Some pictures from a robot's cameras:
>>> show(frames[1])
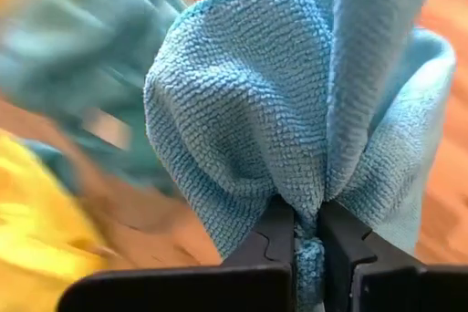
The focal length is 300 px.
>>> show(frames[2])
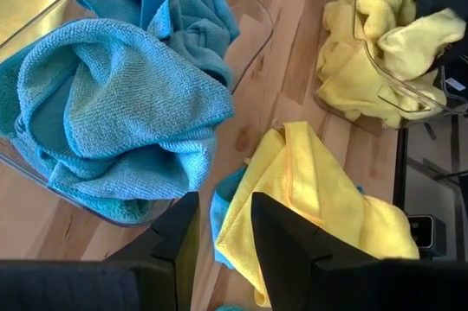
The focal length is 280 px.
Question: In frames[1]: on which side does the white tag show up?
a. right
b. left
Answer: b.

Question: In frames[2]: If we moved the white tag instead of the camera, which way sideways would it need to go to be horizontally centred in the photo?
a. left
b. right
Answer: a.

